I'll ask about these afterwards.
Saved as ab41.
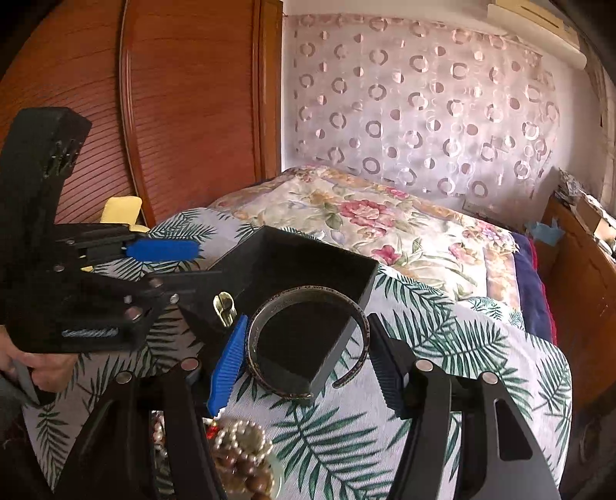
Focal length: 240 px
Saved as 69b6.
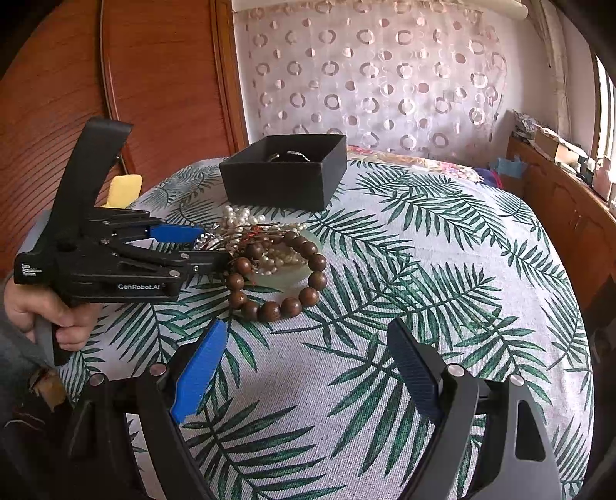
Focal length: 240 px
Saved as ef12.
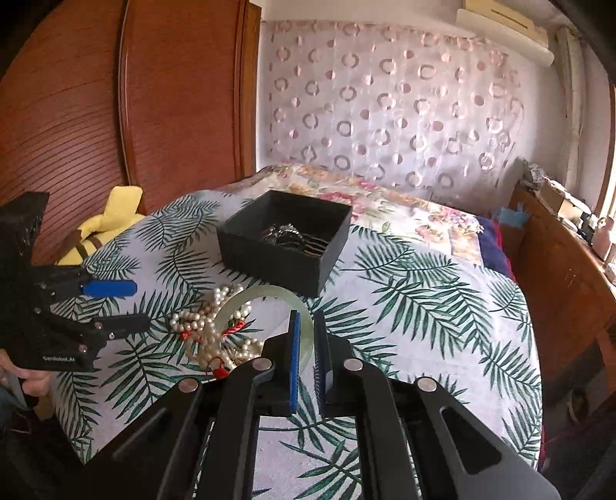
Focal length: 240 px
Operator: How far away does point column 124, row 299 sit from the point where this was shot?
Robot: Its depth is about 23.1 centimetres.
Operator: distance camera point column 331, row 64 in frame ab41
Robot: 146.6 centimetres.
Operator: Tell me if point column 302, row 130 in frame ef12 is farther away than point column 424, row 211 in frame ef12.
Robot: Yes.
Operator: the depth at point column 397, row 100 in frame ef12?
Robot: 149.3 centimetres, roughly.
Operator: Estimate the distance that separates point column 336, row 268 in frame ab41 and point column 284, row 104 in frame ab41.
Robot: Somewhere around 221.8 centimetres.
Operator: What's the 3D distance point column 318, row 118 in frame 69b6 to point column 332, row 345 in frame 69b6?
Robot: Roughly 216.8 centimetres in a straight line.
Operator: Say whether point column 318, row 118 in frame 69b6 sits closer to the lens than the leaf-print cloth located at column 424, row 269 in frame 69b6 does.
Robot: No.
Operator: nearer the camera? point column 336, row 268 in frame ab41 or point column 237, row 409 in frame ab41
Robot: I'd say point column 237, row 409 in frame ab41.
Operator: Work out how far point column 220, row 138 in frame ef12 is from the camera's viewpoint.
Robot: Point column 220, row 138 in frame ef12 sits about 111.3 centimetres away.
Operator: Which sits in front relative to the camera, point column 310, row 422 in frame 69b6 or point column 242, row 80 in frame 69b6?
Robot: Point column 310, row 422 in frame 69b6 is in front.
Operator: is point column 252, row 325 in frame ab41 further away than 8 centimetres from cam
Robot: Yes.
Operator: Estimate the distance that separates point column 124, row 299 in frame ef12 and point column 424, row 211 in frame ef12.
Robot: ~127.9 centimetres
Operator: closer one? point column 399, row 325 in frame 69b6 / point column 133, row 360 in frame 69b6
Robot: point column 399, row 325 in frame 69b6
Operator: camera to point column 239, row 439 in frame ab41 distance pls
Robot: Close to 12.5 centimetres.
